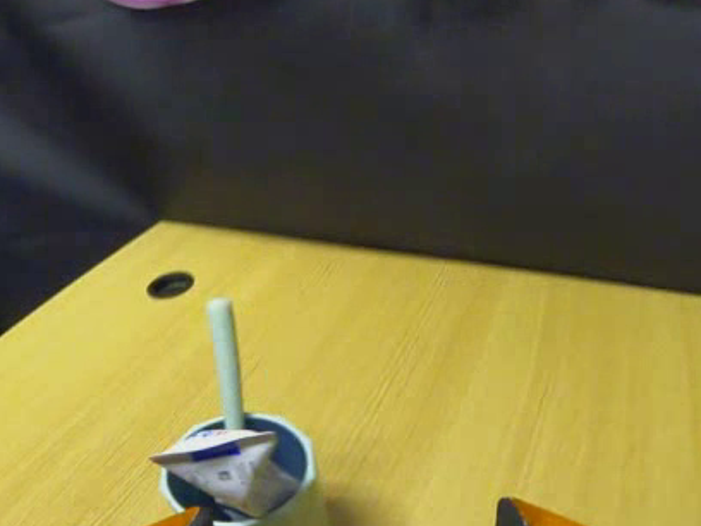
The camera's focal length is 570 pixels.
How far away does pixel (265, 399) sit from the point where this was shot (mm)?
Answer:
I'd say 436 mm.
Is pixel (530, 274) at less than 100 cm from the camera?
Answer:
yes
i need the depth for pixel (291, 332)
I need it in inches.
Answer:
Looks like 20.5 in.
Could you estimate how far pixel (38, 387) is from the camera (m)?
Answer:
Somewhere near 0.459 m.
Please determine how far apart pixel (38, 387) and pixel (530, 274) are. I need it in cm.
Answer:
I'd say 52.4 cm.
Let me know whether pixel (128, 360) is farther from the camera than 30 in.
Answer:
no
